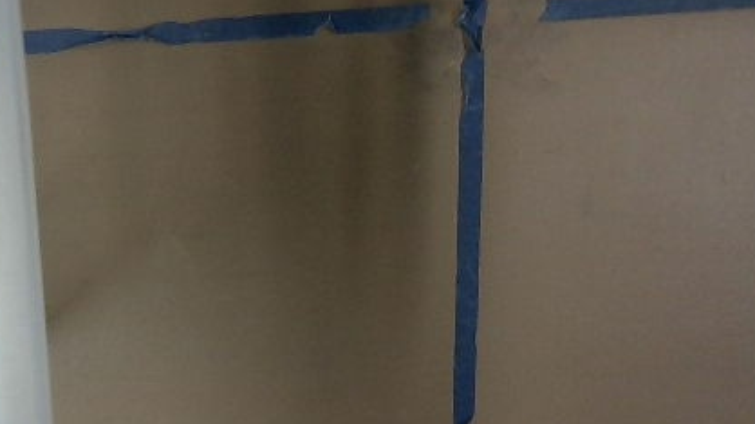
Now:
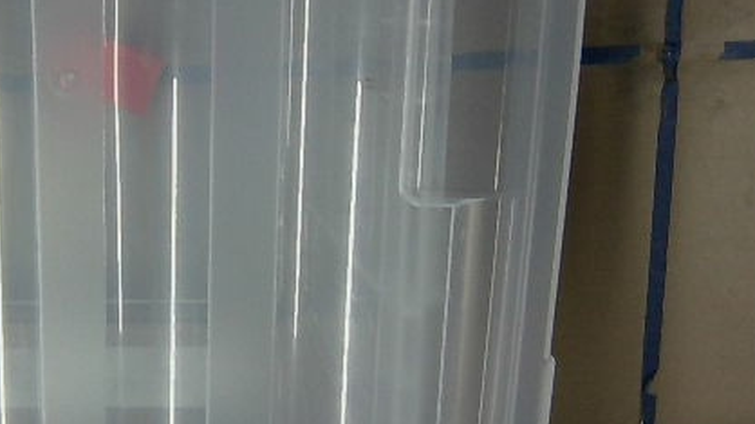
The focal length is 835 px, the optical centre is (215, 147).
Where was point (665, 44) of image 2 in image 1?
[464, 2]
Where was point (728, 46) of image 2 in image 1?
[551, 2]
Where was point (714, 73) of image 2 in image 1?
[533, 39]
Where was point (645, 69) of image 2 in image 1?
[438, 36]
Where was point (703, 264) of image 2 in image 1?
[527, 288]
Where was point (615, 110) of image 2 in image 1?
[398, 94]
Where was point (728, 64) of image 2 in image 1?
[552, 27]
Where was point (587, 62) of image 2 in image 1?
[357, 29]
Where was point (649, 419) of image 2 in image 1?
out of view
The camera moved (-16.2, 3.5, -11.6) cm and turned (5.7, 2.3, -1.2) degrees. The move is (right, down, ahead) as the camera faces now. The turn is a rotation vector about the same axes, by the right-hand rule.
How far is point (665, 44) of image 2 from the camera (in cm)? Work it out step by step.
Match in image 1: (464, 2)
Lens distortion: small
Corrected for the turn = (464, 2) rotated by (-5.7, -2.3, 1.2) degrees = (427, 92)
Parallax in x = 427 - 665 = -238 px
Pixels from centre = 427 - 215 = 212 px
Depth = (focal length · move right - pixels from centre · move ahead) / parallax = (835 · (-16.2) - 212 · (-11.6)) / (-238) = (-13527 - (-2459.2)) / (-238) = -11067.8 / (-238) = 46.5 cm
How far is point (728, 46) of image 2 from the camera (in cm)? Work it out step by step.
Match in image 1: (551, 2)
Lens distortion: small
Corrected for the turn = (551, 2) rotated by (-5.7, -2.3, 1.2) degrees = (511, 94)
Parallax in x = 511 - 728 = -217 px
Pixels from centre = 511 - 215 = 296 px
Depth = (focal length · move right - pixels from centre · move ahead) / parallax = (835 · (-16.2) - 296 · (-11.6)) / (-217) = (-13527 - (-3433.6)) / (-217) = -10093.4 / (-217) = 46.5 cm
